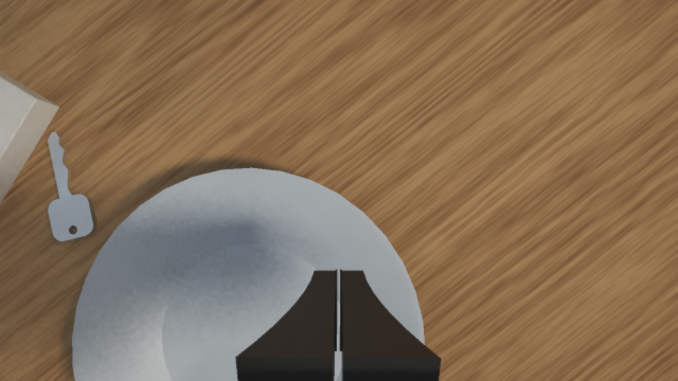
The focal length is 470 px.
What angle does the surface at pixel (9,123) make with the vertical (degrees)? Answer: 90 degrees
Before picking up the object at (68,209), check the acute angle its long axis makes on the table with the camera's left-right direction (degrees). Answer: 76 degrees
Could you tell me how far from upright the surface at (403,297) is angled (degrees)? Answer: 68 degrees
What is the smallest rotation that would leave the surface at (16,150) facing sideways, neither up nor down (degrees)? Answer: 0 degrees
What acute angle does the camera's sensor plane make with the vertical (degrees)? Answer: 85 degrees
